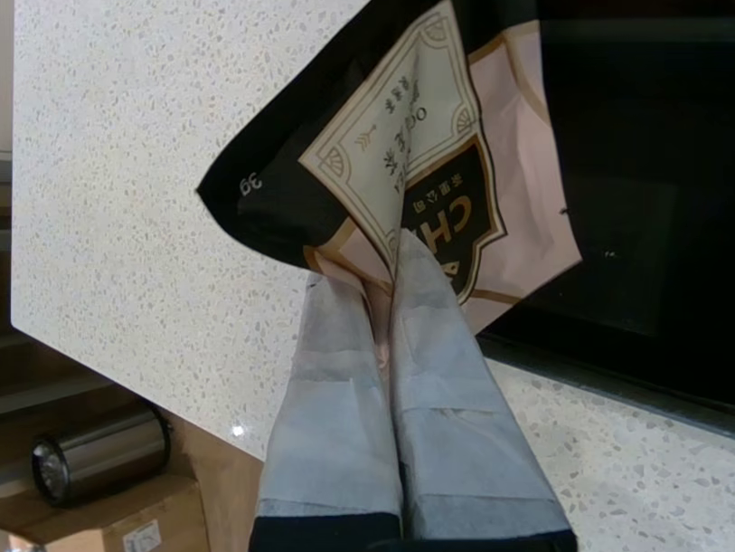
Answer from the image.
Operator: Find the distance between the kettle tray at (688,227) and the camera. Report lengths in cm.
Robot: Roughly 18.7 centimeters.
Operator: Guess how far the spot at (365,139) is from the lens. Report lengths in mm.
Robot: 110 millimeters from the camera.
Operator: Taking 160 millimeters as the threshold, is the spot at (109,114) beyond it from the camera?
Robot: yep
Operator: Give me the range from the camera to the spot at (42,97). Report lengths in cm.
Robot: Maybe 37.6 centimeters.
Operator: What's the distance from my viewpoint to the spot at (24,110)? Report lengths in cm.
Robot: 39.2 centimeters from the camera.
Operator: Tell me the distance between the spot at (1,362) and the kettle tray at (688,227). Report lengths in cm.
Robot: That's roughly 180.6 centimeters.
